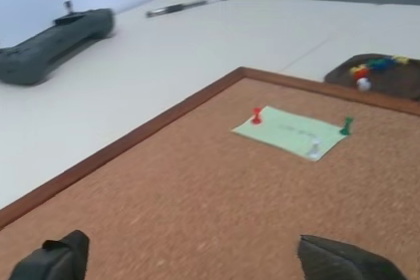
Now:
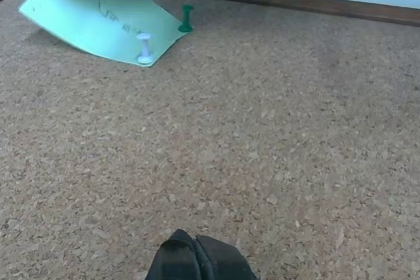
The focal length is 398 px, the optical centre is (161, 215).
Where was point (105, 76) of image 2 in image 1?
[286, 165]
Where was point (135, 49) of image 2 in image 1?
[307, 148]
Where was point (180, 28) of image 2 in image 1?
[341, 132]
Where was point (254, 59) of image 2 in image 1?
[394, 162]
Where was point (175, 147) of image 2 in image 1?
[329, 219]
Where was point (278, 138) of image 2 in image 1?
[401, 223]
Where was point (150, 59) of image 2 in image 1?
[317, 156]
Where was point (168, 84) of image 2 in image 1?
[329, 175]
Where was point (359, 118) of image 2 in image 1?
out of view
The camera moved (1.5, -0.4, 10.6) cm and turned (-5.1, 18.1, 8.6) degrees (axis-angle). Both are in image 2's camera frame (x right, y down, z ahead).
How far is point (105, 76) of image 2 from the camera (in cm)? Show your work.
Same point in image 1: (286, 165)
Lens distortion: small
Without the rotation = (286, 165) rotated by (5.1, -18.1, -8.6) degrees = (147, 123)
Parallax in y = 123 - 76 = 47 px
Pixels from centre = 123 - 215 = -92 px
Depth = (focal length * move down - pixels from centre * move ahead) / parallax = (398 * (-0.4) - (-92) * 10.6) / 47 = (-159.2 - (-975.2)) / 47 = 816 / 47 = 17.4 cm
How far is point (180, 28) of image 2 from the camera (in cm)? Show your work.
Same point in image 1: (341, 132)
Lens distortion: small
Without the rotation = (341, 132) rotated by (5.1, -18.1, -8.6) degrees = (192, 87)
Parallax in y = 87 - 28 = 59 px
Pixels from centre = 87 - 215 = -128 px
Depth = (focal length * move down - pixels from centre * move ahead) / parallax = (398 * (-0.4) - (-128) * 10.6) / 59 = (-159.2 - (-1356.8)) / 59 = 1197.6 / 59 = 20.3 cm
